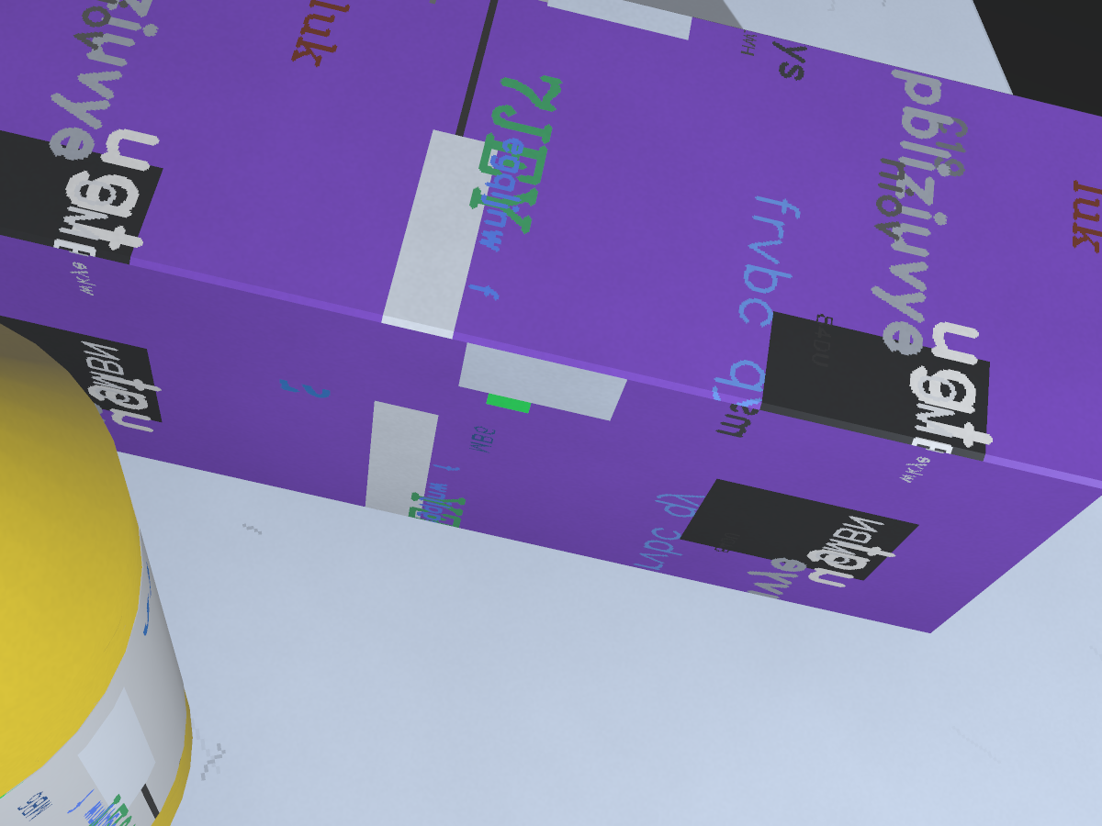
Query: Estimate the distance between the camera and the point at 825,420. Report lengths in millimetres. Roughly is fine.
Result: 206 mm
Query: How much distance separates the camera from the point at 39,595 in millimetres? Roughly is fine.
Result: 144 mm
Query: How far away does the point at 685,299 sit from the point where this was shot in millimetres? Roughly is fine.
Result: 211 mm
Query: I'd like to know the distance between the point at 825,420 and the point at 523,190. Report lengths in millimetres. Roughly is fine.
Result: 55 mm
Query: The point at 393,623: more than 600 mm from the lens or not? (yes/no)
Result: no
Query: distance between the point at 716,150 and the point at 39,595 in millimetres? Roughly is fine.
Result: 124 mm
